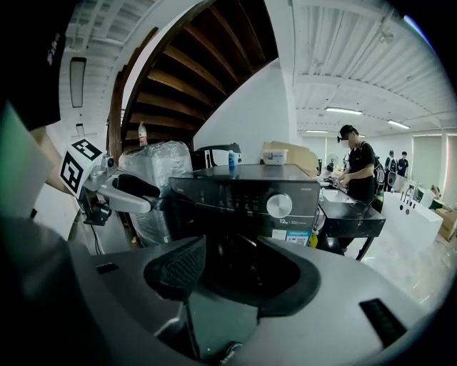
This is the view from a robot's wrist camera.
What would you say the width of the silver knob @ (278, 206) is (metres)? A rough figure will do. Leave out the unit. 0.07
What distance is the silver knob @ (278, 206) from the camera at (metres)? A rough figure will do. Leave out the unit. 0.26
